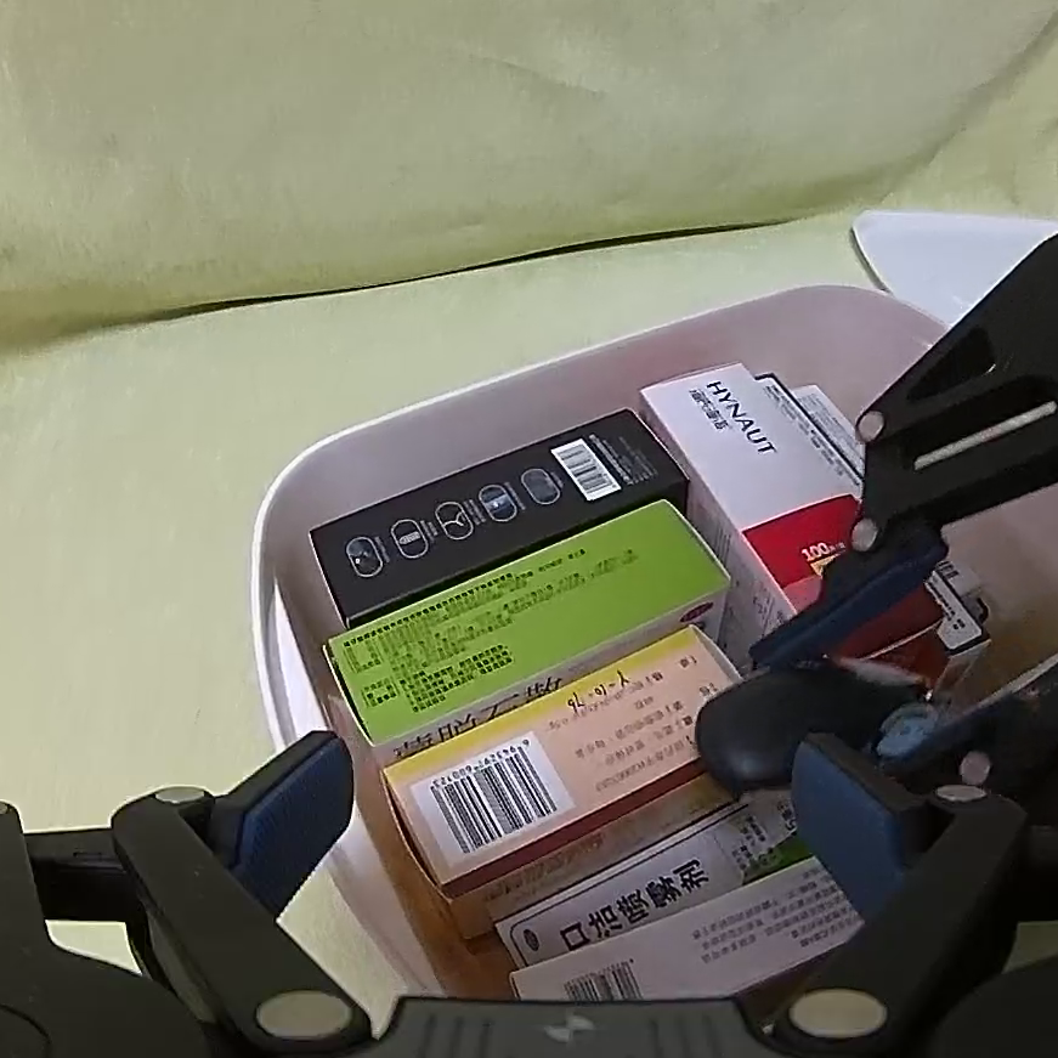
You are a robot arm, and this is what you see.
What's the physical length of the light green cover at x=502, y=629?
~11.9 centimetres
